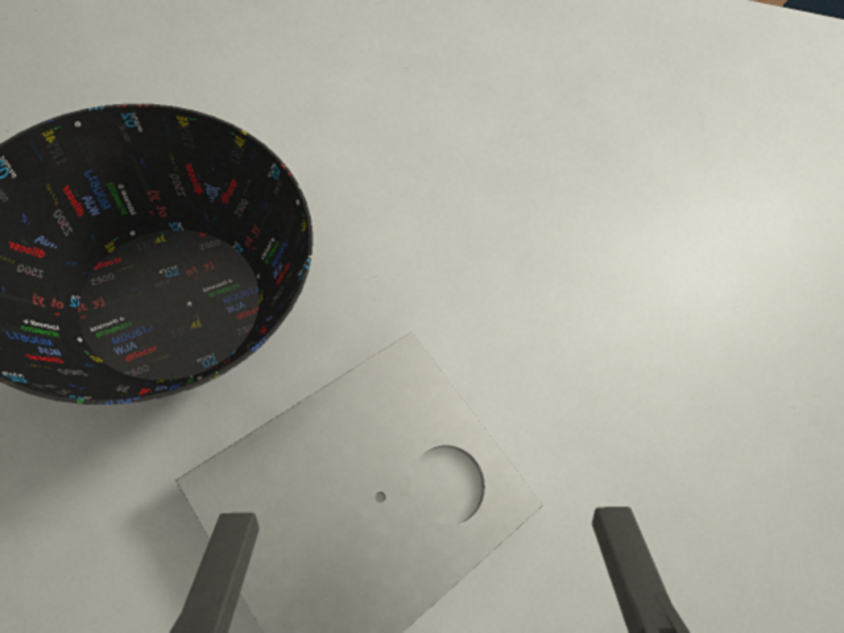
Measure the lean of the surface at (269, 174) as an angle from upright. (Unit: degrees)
20
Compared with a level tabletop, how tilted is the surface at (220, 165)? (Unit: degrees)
67
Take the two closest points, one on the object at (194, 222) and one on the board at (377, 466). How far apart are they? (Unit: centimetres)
3.0
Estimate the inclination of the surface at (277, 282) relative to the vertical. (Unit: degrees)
25
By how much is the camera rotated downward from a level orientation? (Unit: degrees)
63
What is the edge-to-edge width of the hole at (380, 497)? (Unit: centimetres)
0.5
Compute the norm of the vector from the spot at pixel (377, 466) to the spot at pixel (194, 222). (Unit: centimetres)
16.3
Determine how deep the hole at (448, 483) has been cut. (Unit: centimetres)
0.5
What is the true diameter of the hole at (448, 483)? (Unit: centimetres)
3.5
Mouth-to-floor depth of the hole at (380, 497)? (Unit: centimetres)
0.4
